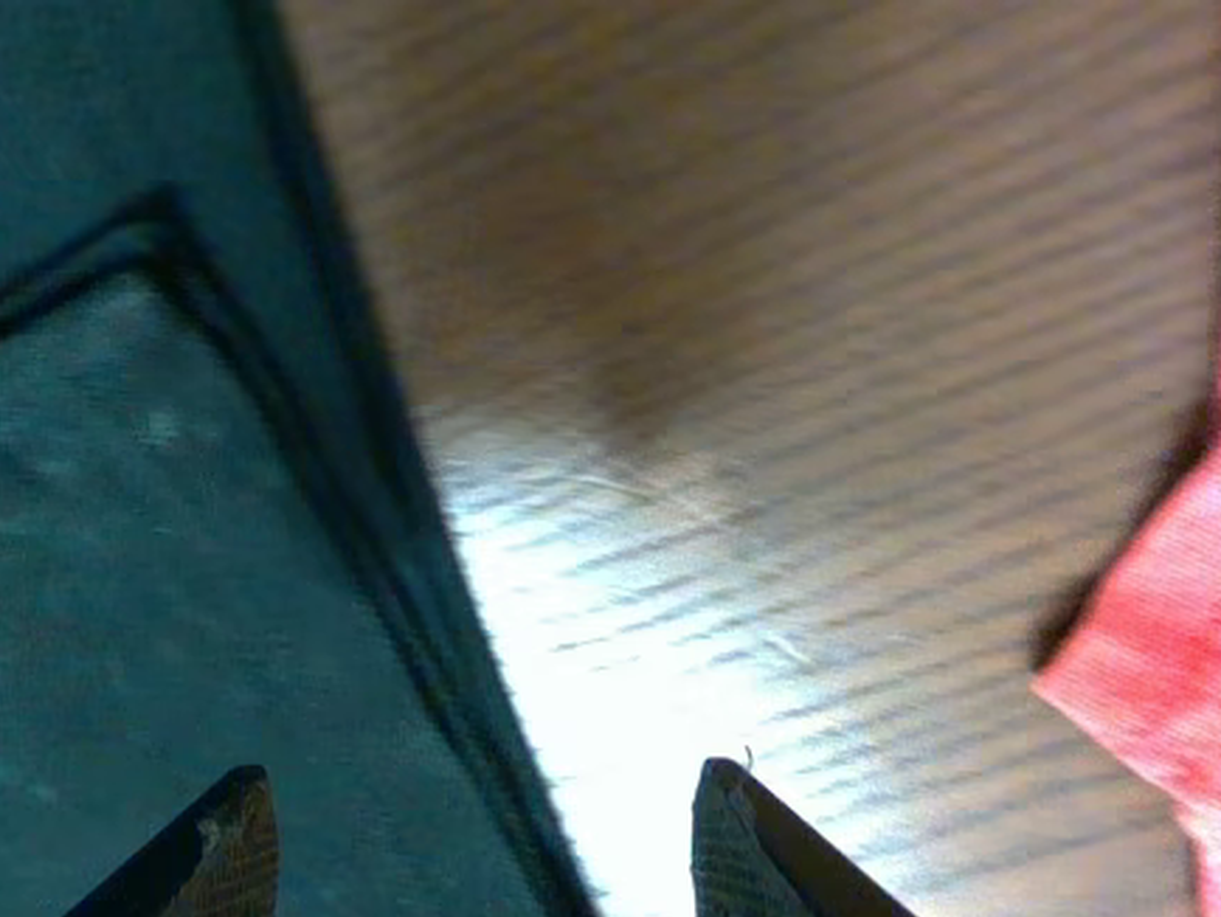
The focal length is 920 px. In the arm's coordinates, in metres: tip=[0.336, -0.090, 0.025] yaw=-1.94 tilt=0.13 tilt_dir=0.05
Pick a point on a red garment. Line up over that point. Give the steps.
Red garment: pixel (1213, 673)
Spot straight below the gripper: (492, 665)
Offset right in the image ≈ 0.090 m
Offset up in the image ≈ 0.008 m
Image right, in the arm's axes = (cos(yaw), sin(yaw)) = (cos(-1.94), sin(-1.94)) = (-0.361, -0.933)
Image up, in the arm's axes = (-sin(yaw), cos(yaw)) = (0.933, -0.361)
Move = offset right × image right + offset up × image up = 0.090 × (-0.361, -0.933) + 0.008 × (0.933, -0.361) = (-0.025, -0.087) m
Target = tip + move = (0.336, -0.090) + (-0.025, -0.087) = (0.311, -0.177) m
Distance to move = √((-0.025)² + (-0.087)²) = 0.091 m
Lined up before moving (within 0.02 m)? 0.091 ≥ 0.02, so no
